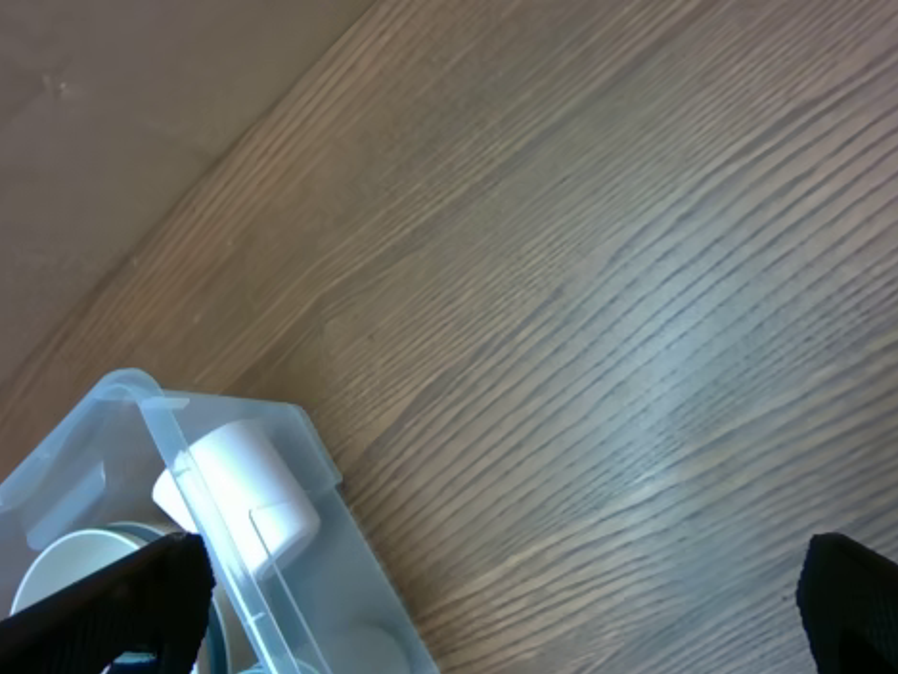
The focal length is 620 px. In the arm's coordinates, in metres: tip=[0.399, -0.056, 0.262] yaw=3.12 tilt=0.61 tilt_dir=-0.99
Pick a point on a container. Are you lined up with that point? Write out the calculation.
Container: at (77, 487)
Where the gripper would land, going straight down: (676, 434)
Gap right in the picture ≈ -0.353 m
Gap up in the picture ≈ -0.039 m
Picture right, in the arm's axes = (cos(yaw), sin(yaw)) = (cos(3.12), sin(3.12)) = (-1.000, 0.022)
Picture up, in the arm's axes = (-sin(yaw), cos(yaw)) = (-0.022, -1.000)
Move = gap right * picture right + gap up * picture up = -0.353 * (-1.000, 0.022) + (-0.039) * (-0.022, -1.000) = (0.354, 0.031) m
Goal = tip + move = (0.399, -0.056) + (0.354, 0.031) = (0.753, -0.025) m
Distance to move = sqrt(0.354^2 + 0.031^2) = 0.355 m
Lined up (within 0.02 m)? 0.355 >= 0.02, so no
